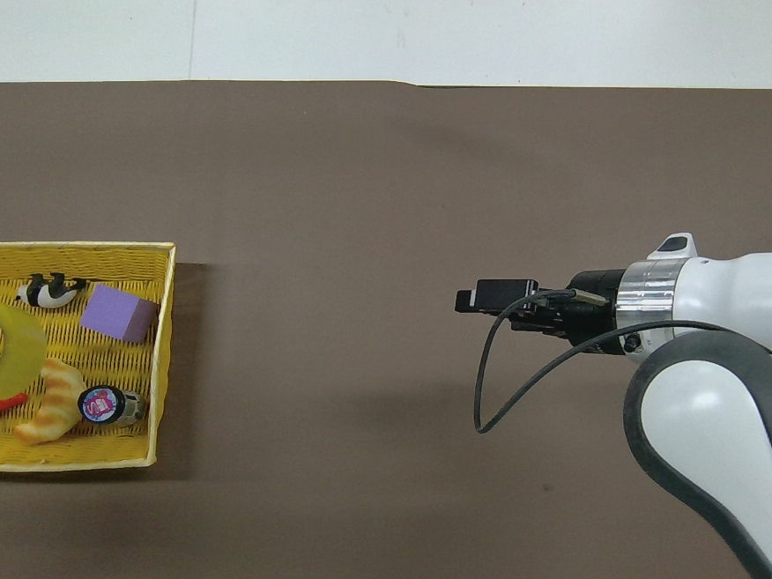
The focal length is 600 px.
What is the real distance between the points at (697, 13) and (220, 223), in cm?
81.6
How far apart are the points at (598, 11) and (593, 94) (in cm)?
14.4
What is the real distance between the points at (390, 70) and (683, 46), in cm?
46.1
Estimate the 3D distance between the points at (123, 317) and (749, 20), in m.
1.037
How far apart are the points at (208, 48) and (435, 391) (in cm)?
63.6
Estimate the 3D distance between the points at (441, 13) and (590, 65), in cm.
24.9
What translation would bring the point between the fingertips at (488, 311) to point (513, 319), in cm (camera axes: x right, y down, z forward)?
1.8, 0.8, -7.5
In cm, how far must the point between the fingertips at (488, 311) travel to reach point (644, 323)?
19.8
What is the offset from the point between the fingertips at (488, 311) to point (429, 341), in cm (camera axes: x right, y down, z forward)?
-6.8, 4.1, 24.0
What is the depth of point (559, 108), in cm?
92.8
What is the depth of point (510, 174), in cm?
91.4
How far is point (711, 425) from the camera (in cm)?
33.8
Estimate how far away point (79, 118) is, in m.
0.925
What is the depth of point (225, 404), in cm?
85.9
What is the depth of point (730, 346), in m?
0.355
